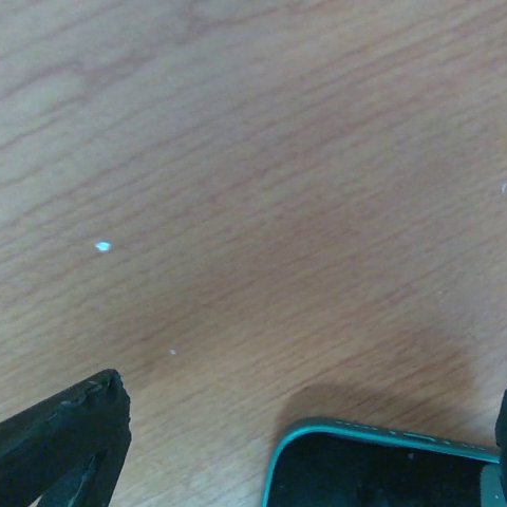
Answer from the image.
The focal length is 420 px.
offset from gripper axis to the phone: right: 0.003m; down: 0.018m
